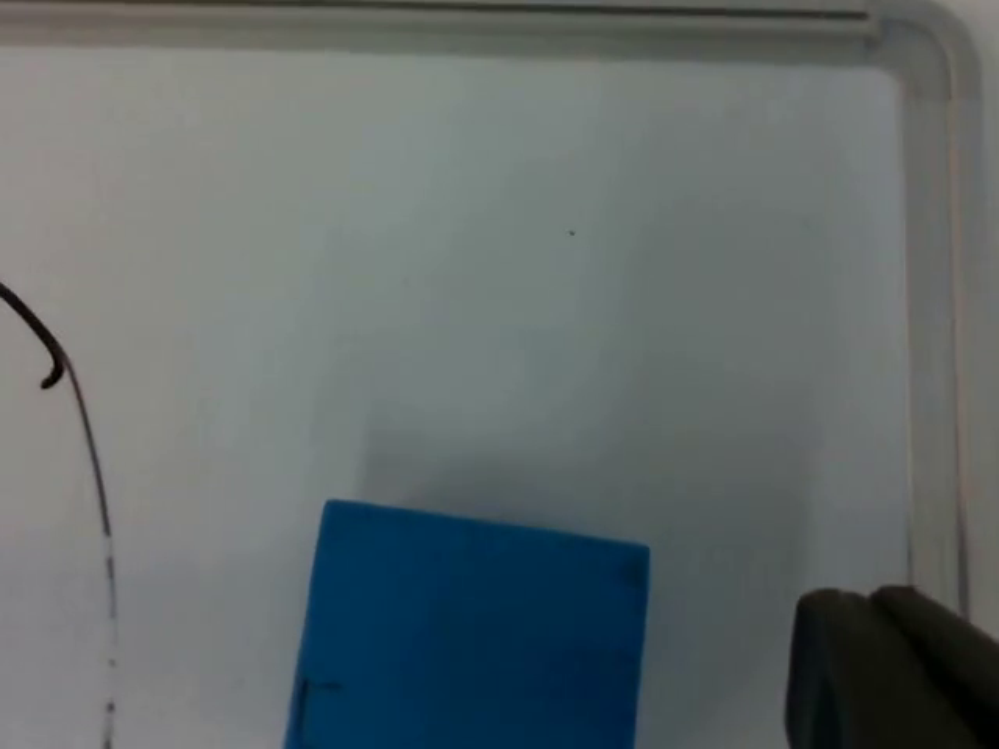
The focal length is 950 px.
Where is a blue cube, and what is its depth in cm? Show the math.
Position in the image: (459, 632)
Edge pixels: (306, 624), (640, 655)
Apparent span = sqrt((640 - 306)^2 + (655 - 624)^2) = 335 px
Physical span: about 4.9 cm
Depth = focal length * physical span / apparent span = 950 * 4.9 / 335 = 13.9 cm
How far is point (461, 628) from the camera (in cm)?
13.9
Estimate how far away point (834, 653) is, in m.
0.101
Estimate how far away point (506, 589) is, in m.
0.140
